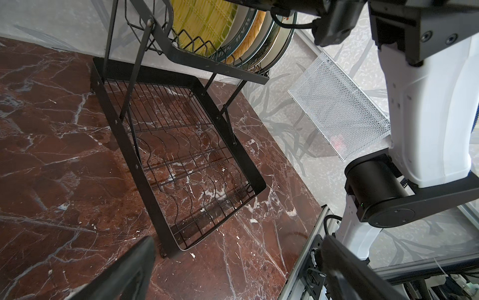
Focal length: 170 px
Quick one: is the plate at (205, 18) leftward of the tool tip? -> Yes.
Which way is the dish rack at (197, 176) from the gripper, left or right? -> left
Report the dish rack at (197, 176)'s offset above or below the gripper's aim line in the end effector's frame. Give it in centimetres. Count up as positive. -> -16.4
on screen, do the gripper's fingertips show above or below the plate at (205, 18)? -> Below.
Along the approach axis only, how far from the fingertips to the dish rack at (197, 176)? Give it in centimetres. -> 29.2
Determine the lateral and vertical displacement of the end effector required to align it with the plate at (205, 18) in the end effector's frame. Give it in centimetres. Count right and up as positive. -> [-5.5, 14.5]
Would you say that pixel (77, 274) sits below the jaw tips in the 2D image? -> Yes.
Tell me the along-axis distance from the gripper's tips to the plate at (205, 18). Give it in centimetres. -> 28.4
